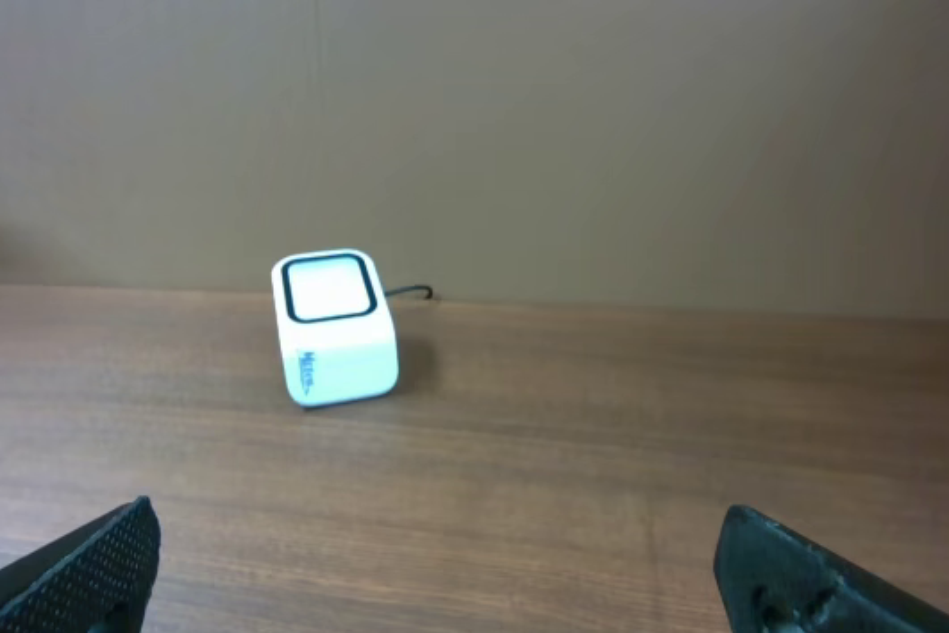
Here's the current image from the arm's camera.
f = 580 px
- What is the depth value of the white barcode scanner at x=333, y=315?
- 0.461 m.
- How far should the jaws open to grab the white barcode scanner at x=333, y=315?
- Somewhere near 0.086 m.
